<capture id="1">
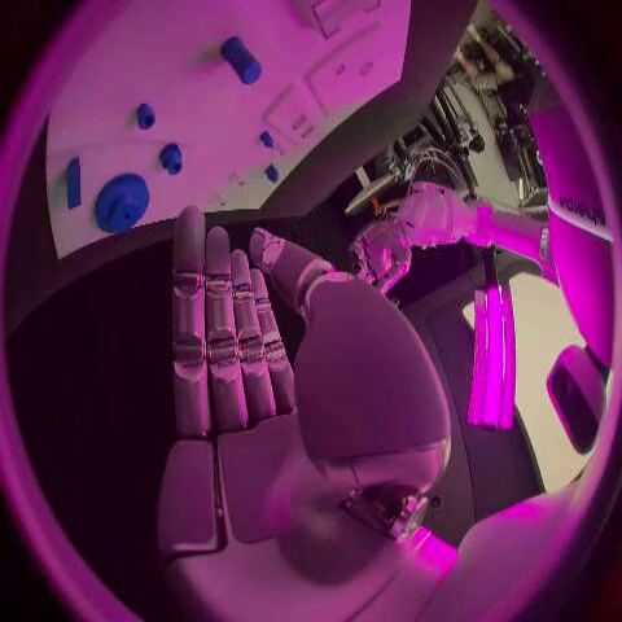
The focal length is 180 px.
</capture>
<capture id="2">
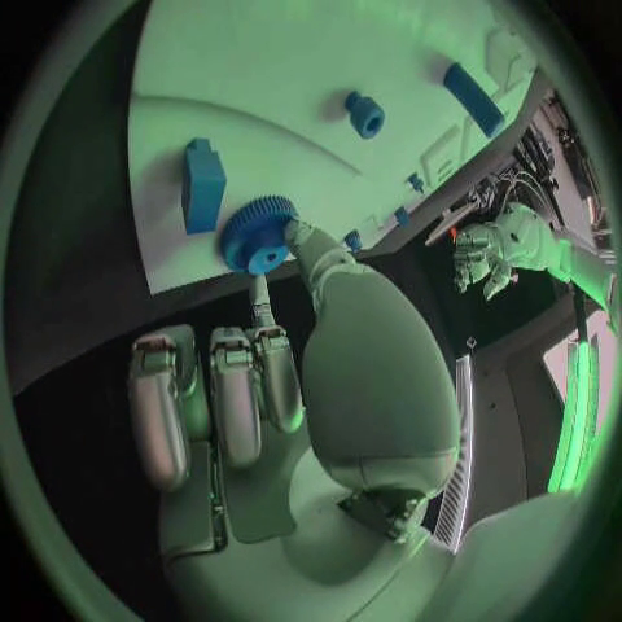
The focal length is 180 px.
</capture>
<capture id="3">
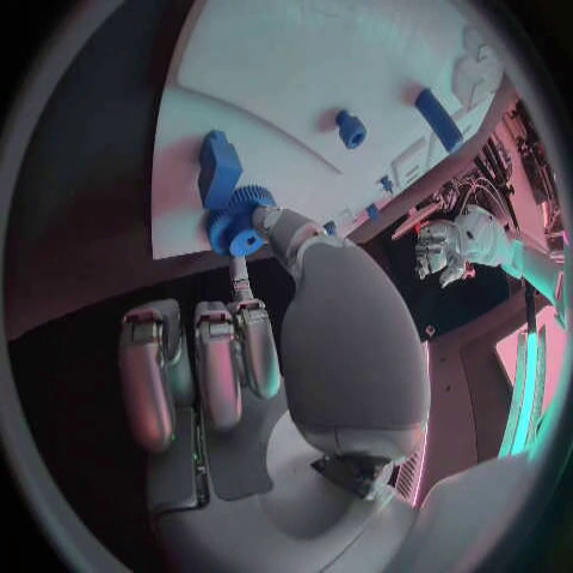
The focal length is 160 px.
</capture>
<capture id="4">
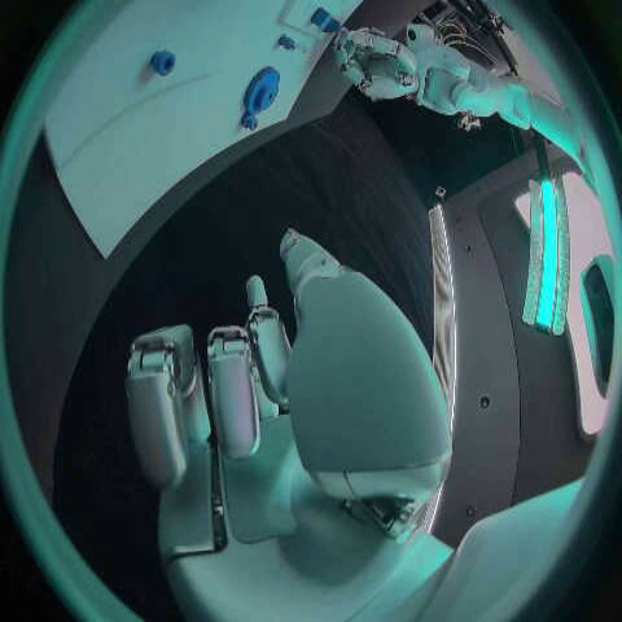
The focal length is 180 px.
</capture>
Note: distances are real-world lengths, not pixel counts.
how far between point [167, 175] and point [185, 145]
About 1.3in apart.
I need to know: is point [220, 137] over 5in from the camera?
Yes.
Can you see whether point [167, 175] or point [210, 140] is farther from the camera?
Point [210, 140] lies farther out.
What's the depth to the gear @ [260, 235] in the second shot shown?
4.1in, roughly.
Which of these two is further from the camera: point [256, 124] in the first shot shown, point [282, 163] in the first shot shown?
Point [282, 163] in the first shot shown is further away.
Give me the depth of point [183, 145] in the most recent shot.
Its depth is about 5.1in.
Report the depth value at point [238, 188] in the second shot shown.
3.2in.
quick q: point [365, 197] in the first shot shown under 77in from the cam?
Yes.
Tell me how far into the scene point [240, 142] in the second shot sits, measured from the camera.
It's 2.3in away.
